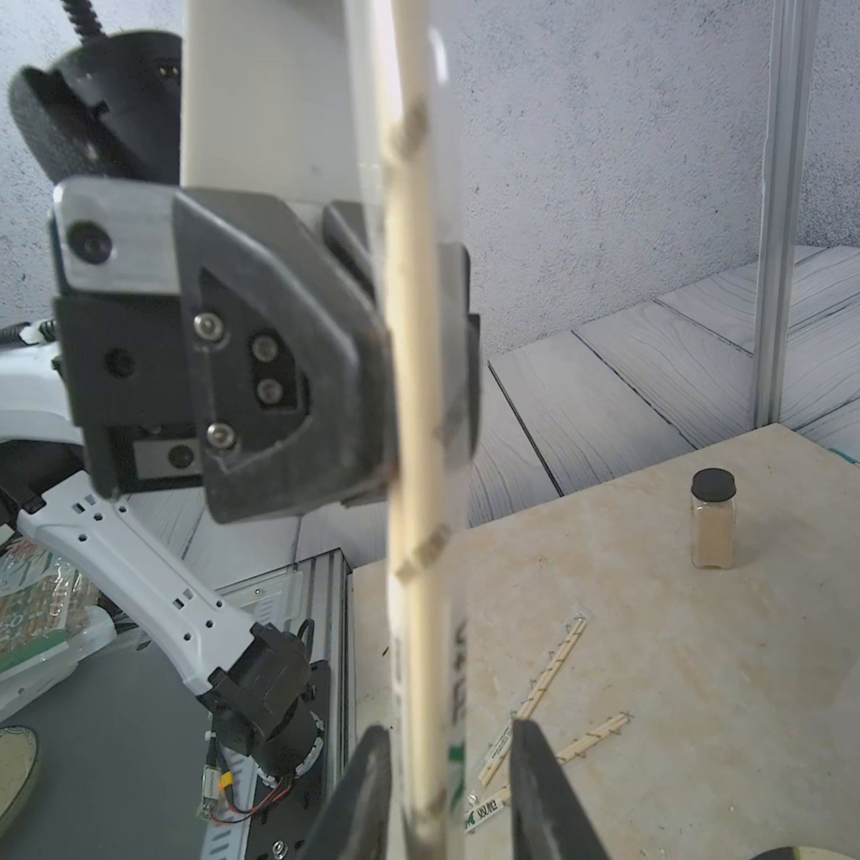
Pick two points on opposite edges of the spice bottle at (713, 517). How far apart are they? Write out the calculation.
Actual span ≈ 10.9 cm
Edge pixels: (713, 468), (713, 567)
Span in the image = 567 − 468 = 99 px
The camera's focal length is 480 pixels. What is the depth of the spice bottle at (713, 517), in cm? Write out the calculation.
Distance from the camera = focal length × actual span / span in the image = 480 × 10.9 / 99 = 52.8 cm
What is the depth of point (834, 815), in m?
0.351
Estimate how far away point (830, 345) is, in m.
0.644
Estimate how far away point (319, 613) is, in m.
0.636
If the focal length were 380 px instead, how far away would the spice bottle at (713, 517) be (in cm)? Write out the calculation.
Distance from the camera = focal length × actual span / span in the image = 380 × 10.9 / 99 = 41.8 cm
